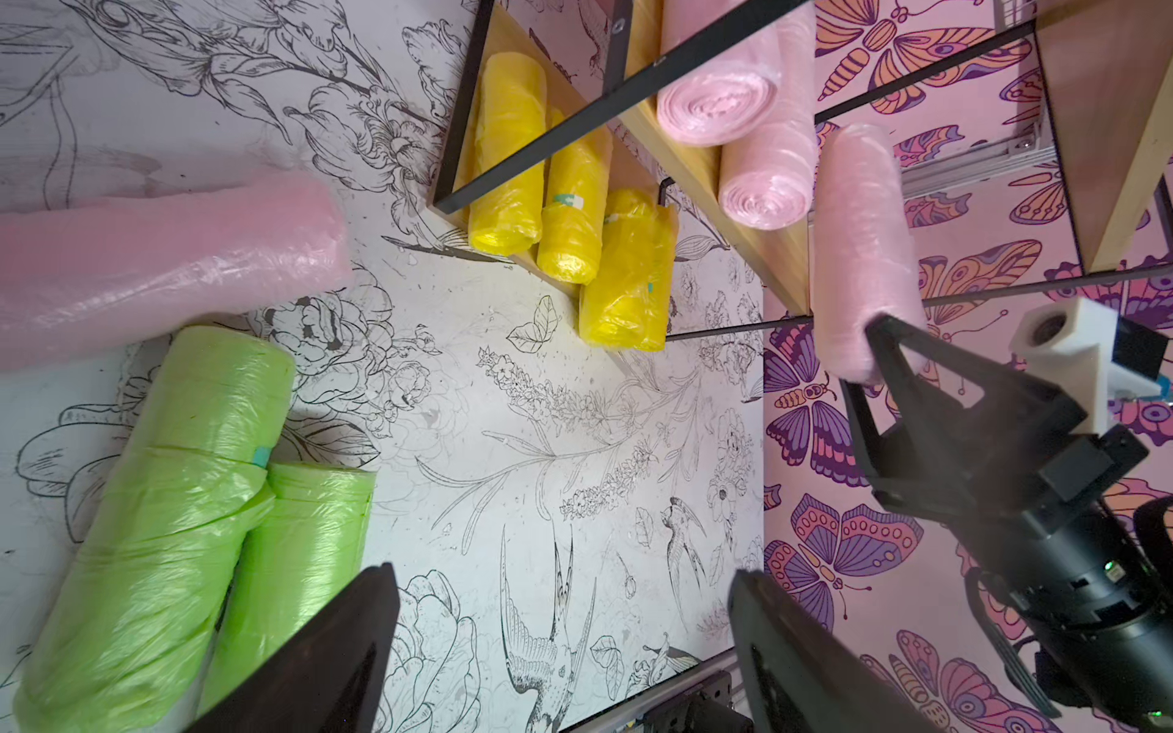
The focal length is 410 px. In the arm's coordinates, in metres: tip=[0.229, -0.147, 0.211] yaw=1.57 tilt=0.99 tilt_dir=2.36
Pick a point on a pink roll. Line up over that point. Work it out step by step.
Pink roll: at (165, 260)
Where the gripper would land: (333, 510)
Offset right in the image ≈ -0.070 m
Offset up in the image ≈ 0.101 m
Image right, in the arm's axes = (cos(yaw), sin(yaw)) = (cos(1.57), sin(1.57)) = (0.001, 1.000)
Image up, in the arm's axes = (-sin(yaw), cos(yaw)) = (-1.000, 0.001)
Move = offset right * image right + offset up * image up = -0.070 * (0.001, 1.000) + 0.101 * (-1.000, 0.001) = (-0.101, -0.070) m
New position = tip + move = (0.229, -0.147) + (-0.101, -0.070) = (0.128, -0.217) m
Distance to move = sqrt((-0.101)^2 + (-0.070)^2) = 0.123 m
Already lined up (within 0.02 m)? 0.123 >= 0.02, so no
